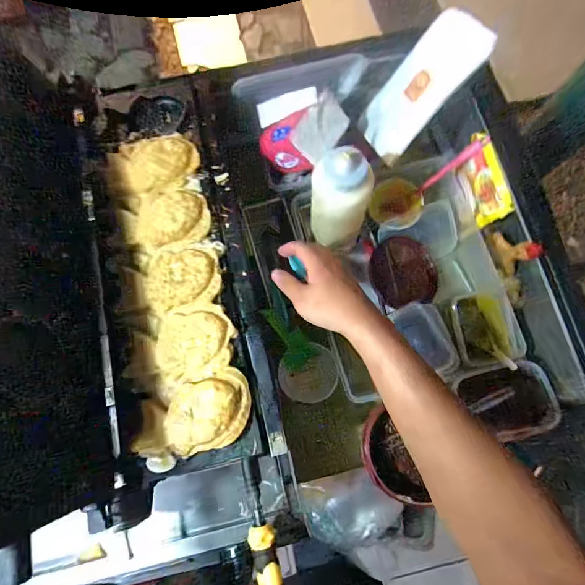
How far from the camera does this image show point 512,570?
27.9cm

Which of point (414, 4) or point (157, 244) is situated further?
point (414, 4)

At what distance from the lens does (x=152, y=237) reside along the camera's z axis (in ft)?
1.408

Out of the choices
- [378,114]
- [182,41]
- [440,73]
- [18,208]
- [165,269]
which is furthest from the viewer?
[182,41]

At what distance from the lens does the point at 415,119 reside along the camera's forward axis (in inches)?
21.21

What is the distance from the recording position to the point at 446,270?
2.076ft

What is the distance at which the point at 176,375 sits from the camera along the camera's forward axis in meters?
0.396

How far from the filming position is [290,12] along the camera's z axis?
1547mm

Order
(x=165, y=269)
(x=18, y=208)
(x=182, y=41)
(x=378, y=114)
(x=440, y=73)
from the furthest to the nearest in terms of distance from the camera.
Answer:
(x=182, y=41), (x=378, y=114), (x=440, y=73), (x=165, y=269), (x=18, y=208)

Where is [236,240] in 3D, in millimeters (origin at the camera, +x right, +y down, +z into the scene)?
(-99, -92, 632)

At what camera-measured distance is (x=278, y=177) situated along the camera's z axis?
0.602 m

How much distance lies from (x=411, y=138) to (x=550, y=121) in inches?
6.74

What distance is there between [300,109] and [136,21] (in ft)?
4.984

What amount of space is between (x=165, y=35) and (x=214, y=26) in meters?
0.229

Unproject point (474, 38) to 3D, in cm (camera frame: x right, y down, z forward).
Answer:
(24.0, -33.5, 47.8)

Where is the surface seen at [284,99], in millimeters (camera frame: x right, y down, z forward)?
(-11, -276, 517)

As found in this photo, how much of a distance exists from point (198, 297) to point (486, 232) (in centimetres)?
45.9

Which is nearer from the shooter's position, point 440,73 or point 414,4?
point 440,73

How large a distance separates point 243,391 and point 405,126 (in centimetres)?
45.5

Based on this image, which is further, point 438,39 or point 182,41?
point 182,41

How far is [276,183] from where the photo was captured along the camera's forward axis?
23.81 inches

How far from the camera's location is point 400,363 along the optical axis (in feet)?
1.180

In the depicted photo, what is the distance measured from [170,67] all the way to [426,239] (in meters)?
1.583
